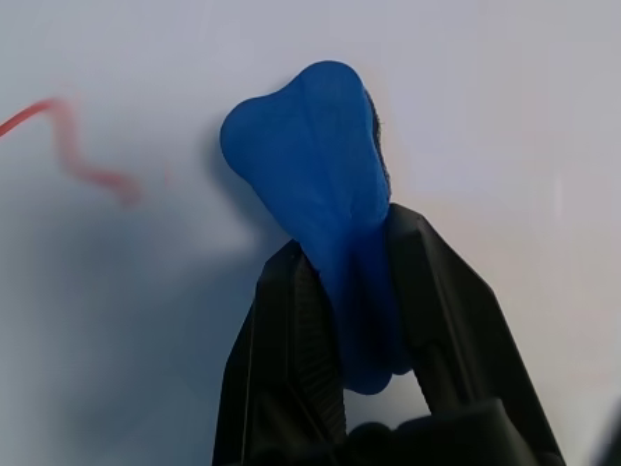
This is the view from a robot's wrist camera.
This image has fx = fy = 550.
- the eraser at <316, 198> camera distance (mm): 124
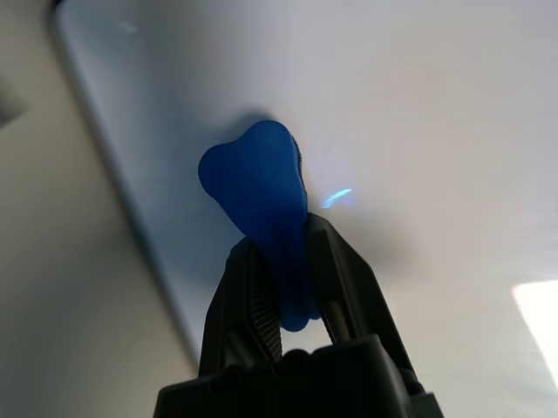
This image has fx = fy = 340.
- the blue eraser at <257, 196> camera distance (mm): 119
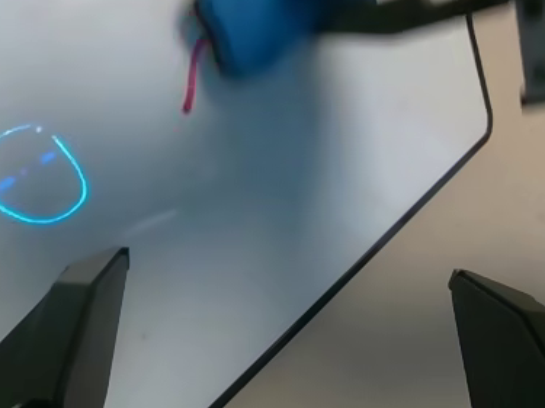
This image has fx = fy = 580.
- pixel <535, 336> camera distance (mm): 93
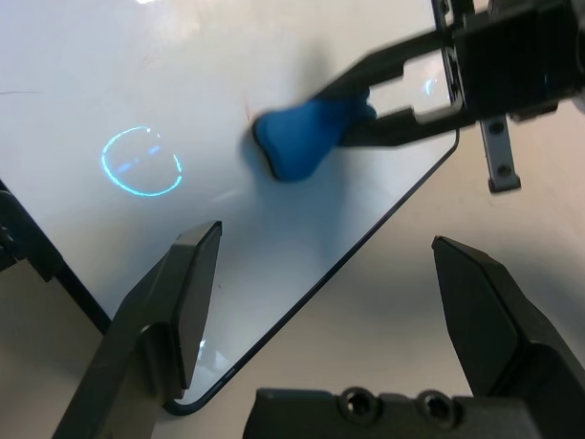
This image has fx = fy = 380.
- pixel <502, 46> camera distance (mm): 153
